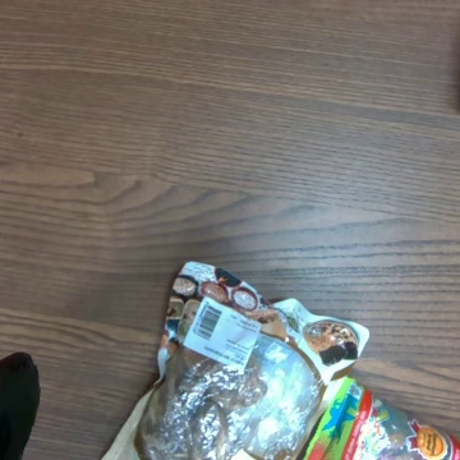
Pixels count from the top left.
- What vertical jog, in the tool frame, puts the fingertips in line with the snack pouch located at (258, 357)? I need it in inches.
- 5.7 inches down
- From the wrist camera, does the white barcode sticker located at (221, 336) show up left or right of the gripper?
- left
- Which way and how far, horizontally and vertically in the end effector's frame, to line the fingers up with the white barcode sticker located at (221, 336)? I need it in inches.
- 0.9 inches left, 5.2 inches down
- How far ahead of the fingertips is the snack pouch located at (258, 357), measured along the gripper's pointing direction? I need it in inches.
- 6.3 inches
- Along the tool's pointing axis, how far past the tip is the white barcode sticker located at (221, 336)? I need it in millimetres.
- 169 millimetres
